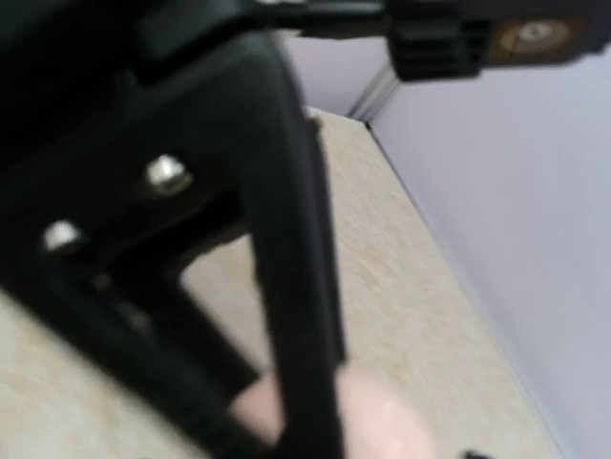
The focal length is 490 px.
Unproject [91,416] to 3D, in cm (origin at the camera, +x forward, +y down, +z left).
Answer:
(30.4, 12.7, 14.3)

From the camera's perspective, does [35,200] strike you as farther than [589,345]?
No

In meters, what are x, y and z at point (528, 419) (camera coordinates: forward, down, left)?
(0.563, 0.241, -0.290)

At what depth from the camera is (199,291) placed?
0.426 metres

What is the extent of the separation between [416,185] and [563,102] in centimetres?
28.1

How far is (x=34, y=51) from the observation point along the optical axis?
0.197ft

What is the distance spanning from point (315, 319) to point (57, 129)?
51mm

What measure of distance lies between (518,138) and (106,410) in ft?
2.068

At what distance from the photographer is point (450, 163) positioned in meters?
0.763

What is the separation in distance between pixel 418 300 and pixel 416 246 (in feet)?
0.355

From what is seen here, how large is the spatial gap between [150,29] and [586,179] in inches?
25.74

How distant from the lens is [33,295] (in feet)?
0.247

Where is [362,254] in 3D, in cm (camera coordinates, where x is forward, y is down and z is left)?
(59.8, 3.1, -7.6)

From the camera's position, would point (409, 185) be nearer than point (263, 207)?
No

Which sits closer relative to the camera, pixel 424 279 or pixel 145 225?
pixel 145 225

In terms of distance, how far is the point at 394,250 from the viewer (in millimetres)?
646

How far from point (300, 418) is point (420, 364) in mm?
477

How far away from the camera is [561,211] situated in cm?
61.0

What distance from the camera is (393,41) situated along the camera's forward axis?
99 millimetres

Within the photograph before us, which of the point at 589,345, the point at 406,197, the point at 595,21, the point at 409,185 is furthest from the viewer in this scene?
the point at 409,185

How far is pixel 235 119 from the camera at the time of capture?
2.73 inches

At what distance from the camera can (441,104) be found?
30.89 inches

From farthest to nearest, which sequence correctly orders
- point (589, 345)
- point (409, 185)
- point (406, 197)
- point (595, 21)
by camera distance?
point (409, 185) → point (406, 197) → point (589, 345) → point (595, 21)
